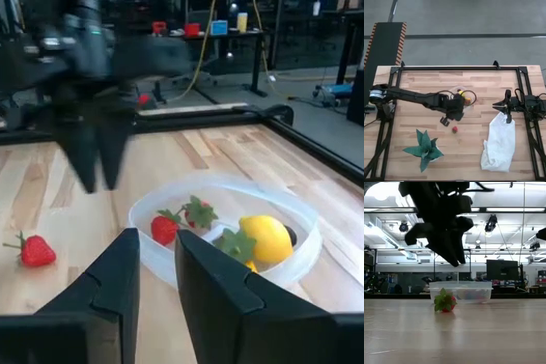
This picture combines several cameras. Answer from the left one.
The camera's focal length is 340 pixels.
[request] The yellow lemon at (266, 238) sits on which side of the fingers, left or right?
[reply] Should be right.
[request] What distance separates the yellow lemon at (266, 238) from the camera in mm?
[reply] Looks like 316 millimetres.
